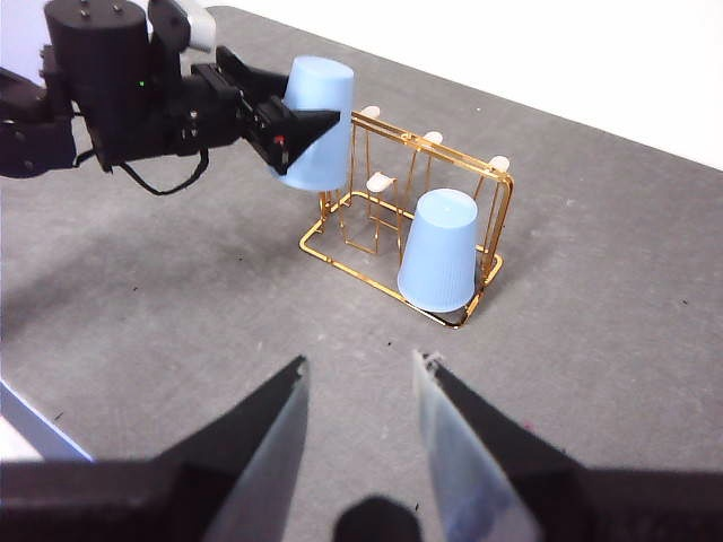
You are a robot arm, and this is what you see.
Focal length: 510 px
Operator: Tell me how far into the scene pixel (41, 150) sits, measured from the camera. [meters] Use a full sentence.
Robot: From the viewpoint of this photo, pixel (41, 150) is 0.383 m away.
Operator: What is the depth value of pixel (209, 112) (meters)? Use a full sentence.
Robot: From the look of it, pixel (209, 112) is 0.401 m from the camera.
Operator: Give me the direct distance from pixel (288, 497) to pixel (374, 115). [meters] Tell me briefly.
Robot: Pixel (288, 497) and pixel (374, 115) are 0.486 m apart.
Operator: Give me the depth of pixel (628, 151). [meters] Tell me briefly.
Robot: Pixel (628, 151) lies at roughly 0.759 m from the camera.
